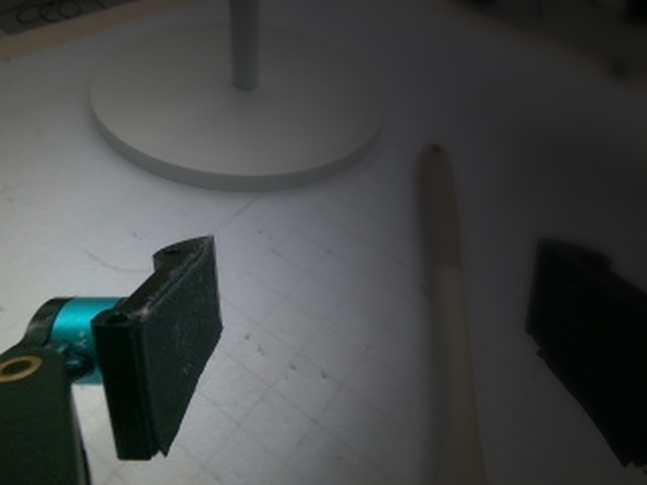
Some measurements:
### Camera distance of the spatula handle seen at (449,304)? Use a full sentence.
From where the picture was taken, the spatula handle seen at (449,304) is about 218mm away.

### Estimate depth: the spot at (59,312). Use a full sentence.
From where the picture was taken, the spot at (59,312) is about 77mm away.

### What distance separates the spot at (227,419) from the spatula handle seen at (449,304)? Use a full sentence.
A string stretched from the spot at (227,419) to the spatula handle seen at (449,304) would measure 117mm.

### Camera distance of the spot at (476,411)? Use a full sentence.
The depth at the spot at (476,411) is 187mm.

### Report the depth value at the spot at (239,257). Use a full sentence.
From the lens, the spot at (239,257) is about 232mm away.

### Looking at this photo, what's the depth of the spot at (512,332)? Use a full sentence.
From the viewpoint of this photo, the spot at (512,332) is 222mm away.

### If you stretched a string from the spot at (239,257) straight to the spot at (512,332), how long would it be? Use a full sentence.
The distance separating the spot at (239,257) and the spot at (512,332) is roughly 146mm.

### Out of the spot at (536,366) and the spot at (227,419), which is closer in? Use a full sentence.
Out of the spot at (536,366) and the spot at (227,419), closest to the camera is the spot at (227,419).

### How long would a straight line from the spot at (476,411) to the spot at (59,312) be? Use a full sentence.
Going straight from the spot at (476,411) to the spot at (59,312) covers 168mm.

